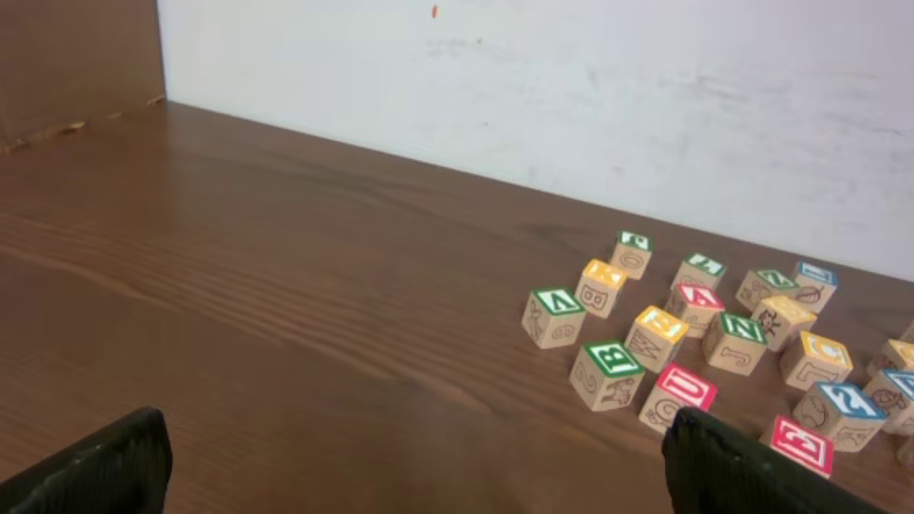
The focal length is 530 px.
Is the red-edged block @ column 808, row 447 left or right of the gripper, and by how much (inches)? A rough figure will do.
9 right

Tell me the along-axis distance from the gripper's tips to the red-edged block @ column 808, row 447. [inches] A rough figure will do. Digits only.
6

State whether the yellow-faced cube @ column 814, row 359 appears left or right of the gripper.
right

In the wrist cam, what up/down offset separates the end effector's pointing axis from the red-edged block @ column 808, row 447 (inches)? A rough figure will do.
6 down

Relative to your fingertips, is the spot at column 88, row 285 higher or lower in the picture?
higher

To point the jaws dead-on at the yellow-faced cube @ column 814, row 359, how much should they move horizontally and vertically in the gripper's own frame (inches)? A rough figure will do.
11 right; 6 down

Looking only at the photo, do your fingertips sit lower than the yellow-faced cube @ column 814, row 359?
yes

